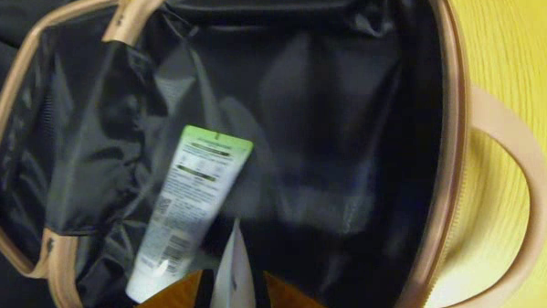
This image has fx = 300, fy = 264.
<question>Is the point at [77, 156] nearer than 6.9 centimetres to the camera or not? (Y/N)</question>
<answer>N</answer>
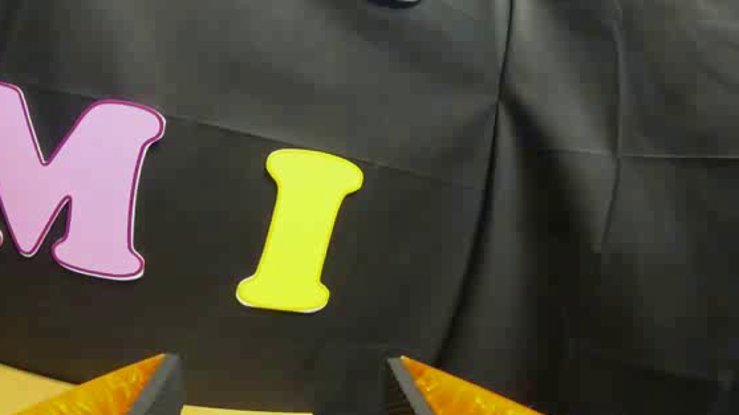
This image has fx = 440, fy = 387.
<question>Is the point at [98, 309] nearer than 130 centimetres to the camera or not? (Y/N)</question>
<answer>Y</answer>
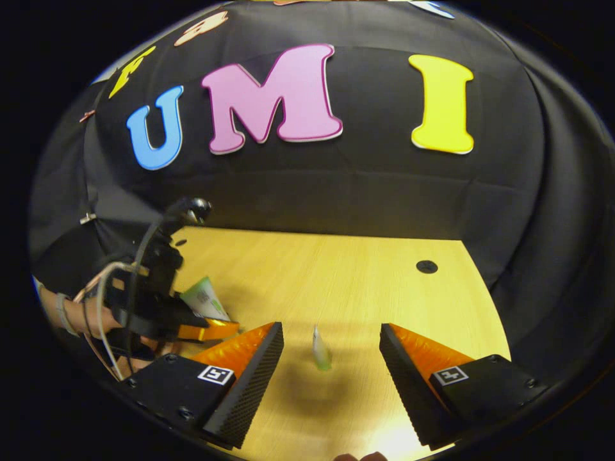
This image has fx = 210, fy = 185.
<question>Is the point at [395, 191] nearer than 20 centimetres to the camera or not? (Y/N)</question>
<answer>N</answer>
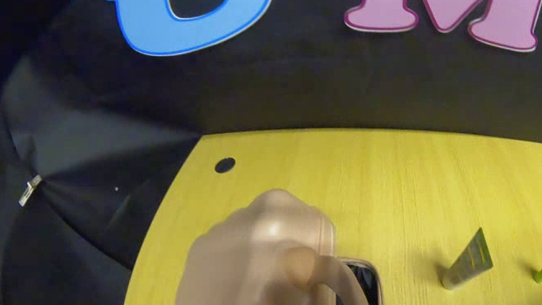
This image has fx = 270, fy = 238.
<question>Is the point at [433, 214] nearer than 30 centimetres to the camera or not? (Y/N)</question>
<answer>N</answer>
